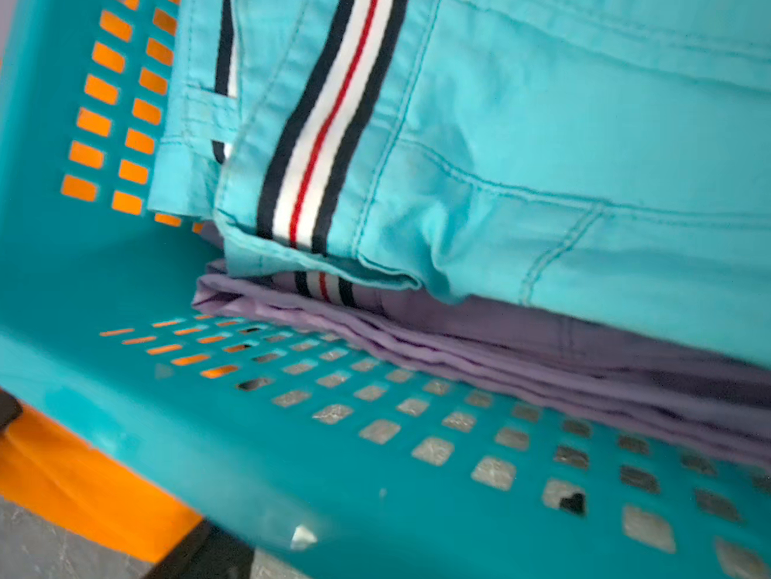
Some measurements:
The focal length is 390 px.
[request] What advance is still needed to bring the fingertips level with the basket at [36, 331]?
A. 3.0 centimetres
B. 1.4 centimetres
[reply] A.
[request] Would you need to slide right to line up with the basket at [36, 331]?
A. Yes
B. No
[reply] B.
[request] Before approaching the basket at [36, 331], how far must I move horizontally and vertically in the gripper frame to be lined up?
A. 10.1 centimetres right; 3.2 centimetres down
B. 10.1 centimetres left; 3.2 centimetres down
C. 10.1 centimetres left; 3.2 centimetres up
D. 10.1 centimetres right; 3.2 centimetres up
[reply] C.
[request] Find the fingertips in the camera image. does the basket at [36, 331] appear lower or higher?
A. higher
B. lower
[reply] A.
